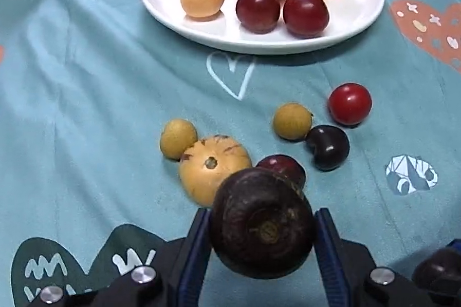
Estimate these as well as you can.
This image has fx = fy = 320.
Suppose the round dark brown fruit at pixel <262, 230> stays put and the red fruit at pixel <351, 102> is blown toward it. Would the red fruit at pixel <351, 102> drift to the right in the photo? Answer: no
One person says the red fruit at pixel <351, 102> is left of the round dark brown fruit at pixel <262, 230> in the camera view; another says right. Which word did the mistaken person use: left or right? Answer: left
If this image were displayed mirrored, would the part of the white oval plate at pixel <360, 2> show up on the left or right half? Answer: left
